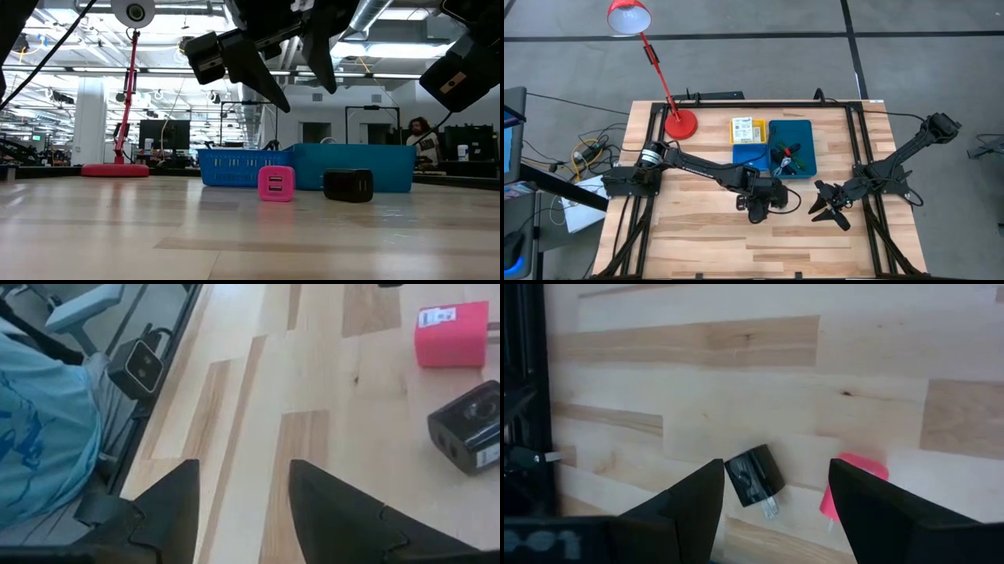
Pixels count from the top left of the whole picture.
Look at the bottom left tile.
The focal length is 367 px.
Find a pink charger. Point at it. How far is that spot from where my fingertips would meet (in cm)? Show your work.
Where the fingertips would meet: at (246, 473), depth: about 10.9 cm
Pink charger: at (451, 331), depth: about 22.6 cm
Forward = object depth - fingertip depth = 22.6 - 10.9 = 11.7 cm
Right of the fingertips: about 14.0 cm
Down from the fingertips: about -6.8 cm
Straight-line distance = sqrt(forward^2 + right^2 + down^2) = sqrt(11.7^2 + 14.0^2 + (-6.8)^2) = 19.5 cm
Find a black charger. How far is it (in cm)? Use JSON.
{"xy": [482, 426], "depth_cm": 18.4}
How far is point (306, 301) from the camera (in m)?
0.364
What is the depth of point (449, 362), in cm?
24.1
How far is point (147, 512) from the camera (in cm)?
7.1
